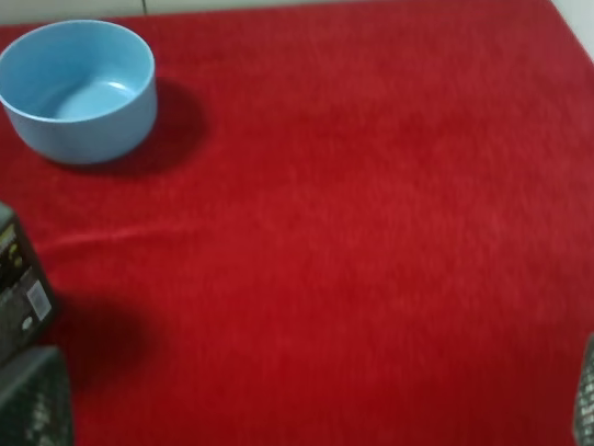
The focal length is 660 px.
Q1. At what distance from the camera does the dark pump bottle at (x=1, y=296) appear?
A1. Estimated at 35.9 centimetres.

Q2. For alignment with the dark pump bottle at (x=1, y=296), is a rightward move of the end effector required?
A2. no

